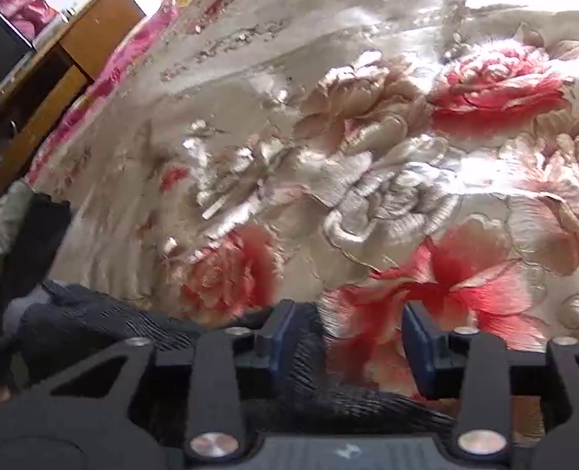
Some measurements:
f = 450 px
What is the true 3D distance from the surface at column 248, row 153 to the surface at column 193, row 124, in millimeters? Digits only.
109
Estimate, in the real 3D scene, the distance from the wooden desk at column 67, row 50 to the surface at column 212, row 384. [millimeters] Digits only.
1542
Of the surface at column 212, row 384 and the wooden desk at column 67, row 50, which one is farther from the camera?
wooden desk at column 67, row 50
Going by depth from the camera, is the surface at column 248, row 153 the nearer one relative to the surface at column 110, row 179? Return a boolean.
true
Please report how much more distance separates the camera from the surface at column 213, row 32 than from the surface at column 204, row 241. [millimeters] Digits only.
271
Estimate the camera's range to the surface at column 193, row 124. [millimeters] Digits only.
440
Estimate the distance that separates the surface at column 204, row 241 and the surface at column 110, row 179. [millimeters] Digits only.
233
